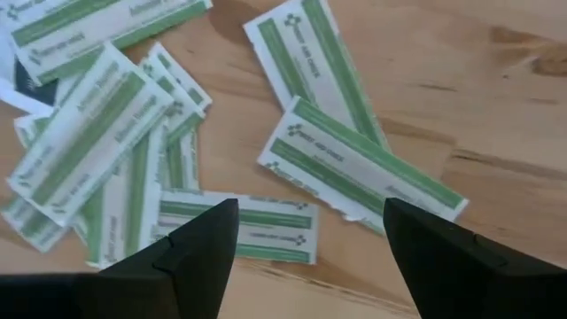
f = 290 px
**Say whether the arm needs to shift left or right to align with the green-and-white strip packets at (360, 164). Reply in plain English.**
Pretty sure it's right.

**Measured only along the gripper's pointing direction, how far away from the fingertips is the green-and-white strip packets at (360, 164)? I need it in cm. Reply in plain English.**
2.5 cm forward.

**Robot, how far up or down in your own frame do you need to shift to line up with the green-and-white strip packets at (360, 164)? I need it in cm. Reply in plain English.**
Moving 0.8 cm up aligns it.

